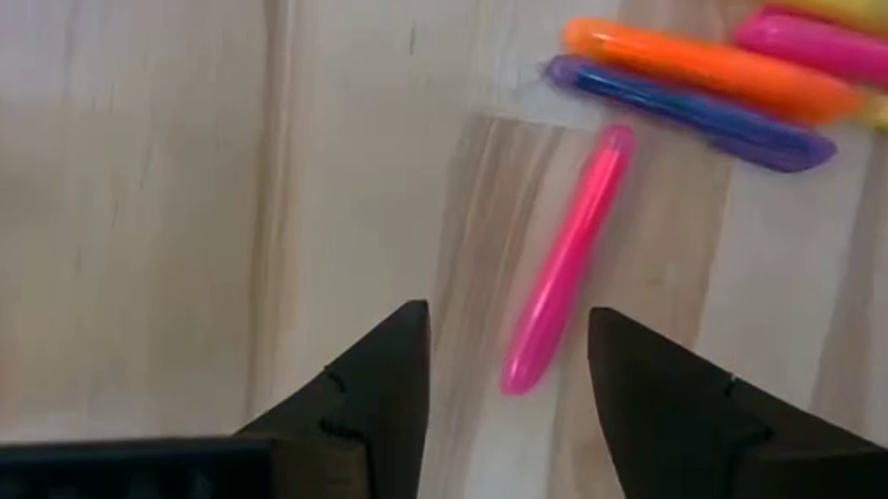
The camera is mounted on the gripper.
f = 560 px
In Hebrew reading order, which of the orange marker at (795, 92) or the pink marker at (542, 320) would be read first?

the orange marker

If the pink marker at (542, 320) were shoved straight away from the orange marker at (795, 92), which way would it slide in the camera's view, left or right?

left

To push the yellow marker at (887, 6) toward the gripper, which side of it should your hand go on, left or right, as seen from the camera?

right

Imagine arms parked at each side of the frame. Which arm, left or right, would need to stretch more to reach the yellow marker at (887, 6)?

left

